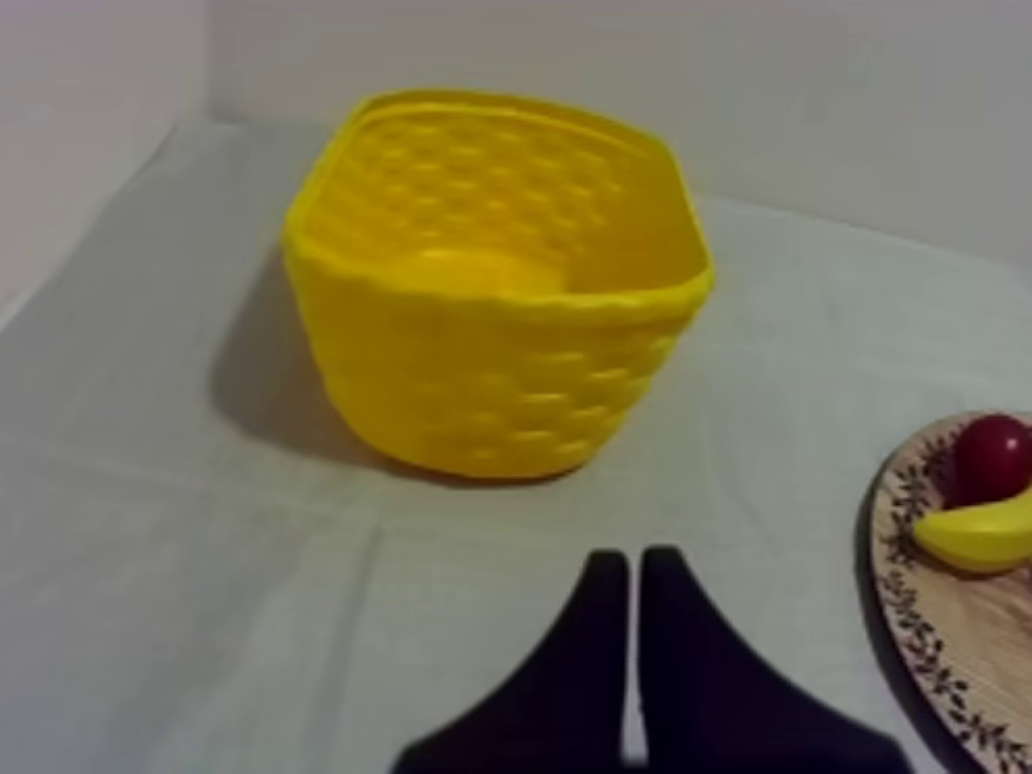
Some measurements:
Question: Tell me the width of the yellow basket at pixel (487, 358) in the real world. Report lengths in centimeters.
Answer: 17.3

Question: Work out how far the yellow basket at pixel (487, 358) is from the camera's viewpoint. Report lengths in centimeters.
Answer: 31.9

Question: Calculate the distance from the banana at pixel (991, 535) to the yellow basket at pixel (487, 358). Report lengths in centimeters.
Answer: 26.1

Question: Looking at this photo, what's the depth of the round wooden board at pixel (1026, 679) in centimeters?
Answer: 34.0

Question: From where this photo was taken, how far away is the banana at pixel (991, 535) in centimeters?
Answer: 37.2

